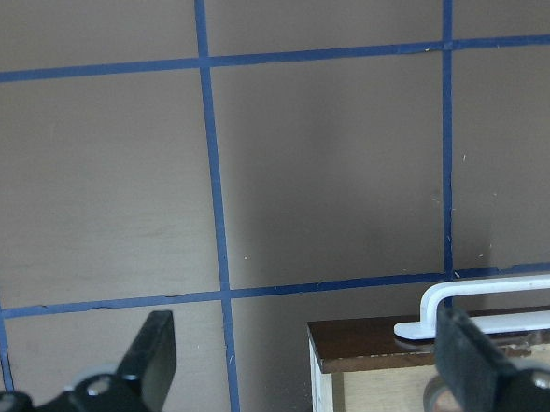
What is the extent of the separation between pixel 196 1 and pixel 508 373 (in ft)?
1.374

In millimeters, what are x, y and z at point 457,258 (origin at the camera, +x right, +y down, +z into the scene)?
(195, 57, 468)

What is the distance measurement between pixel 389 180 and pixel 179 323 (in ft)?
0.879

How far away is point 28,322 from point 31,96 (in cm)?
23.3

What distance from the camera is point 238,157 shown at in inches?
17.45

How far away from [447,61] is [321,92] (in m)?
0.131

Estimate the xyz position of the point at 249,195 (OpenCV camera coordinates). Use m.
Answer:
(-0.026, -0.011, 0.449)

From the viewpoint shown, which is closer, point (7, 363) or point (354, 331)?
point (354, 331)

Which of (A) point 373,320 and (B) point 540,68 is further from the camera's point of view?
(B) point 540,68

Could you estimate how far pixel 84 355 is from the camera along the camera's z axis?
1.518 ft

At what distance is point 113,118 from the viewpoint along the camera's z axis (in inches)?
17.05

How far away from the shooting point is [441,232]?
46.3 centimetres

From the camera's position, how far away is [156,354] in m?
0.122

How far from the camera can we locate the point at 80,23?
42.0 centimetres

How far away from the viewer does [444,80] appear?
1.454 ft

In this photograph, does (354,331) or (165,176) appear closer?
(354,331)

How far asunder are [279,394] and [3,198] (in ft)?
1.164

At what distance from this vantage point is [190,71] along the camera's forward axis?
1.414 feet

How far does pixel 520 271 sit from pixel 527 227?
48mm

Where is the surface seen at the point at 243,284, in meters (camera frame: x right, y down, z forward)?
(-0.034, 0.083, 0.460)

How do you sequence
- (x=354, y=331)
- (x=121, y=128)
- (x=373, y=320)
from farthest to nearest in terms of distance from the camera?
(x=121, y=128) → (x=373, y=320) → (x=354, y=331)

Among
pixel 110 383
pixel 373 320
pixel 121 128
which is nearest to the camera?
pixel 110 383

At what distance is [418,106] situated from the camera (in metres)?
0.445
